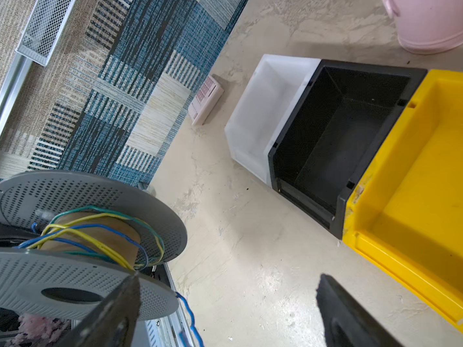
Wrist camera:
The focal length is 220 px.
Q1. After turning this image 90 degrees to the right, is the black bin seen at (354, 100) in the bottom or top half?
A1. bottom

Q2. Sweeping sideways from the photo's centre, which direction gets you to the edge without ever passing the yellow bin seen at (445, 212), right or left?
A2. left

